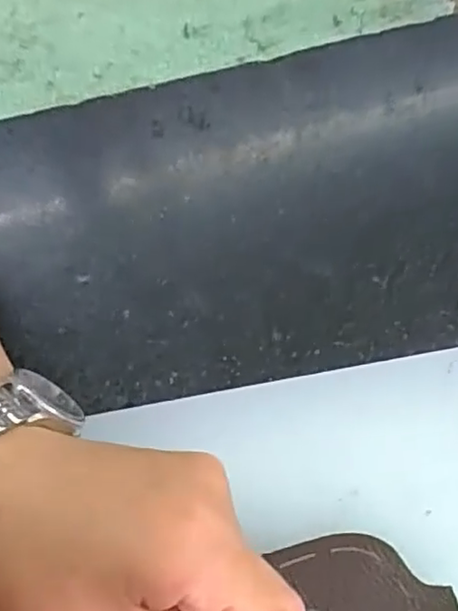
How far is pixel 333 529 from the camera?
0.215 metres

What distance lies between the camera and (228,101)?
0.354 metres

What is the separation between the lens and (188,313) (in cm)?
29.4

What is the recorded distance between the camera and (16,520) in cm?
15.9

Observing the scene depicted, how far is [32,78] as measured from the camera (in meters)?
0.406

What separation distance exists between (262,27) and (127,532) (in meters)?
0.353

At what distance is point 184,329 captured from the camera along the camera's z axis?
29.1 centimetres

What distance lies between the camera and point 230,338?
28.5 centimetres

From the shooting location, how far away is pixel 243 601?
153mm

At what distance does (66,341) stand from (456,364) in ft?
0.557

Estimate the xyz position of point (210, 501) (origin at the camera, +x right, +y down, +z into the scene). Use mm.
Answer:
(-5, 54, 162)

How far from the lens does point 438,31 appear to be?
0.377 m

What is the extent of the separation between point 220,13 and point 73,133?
0.146 metres

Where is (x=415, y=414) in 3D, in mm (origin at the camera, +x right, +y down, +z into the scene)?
(74, 45, 236)

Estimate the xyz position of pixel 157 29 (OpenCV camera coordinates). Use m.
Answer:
(-0.042, -0.162, 0.422)

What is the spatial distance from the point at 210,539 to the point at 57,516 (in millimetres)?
40
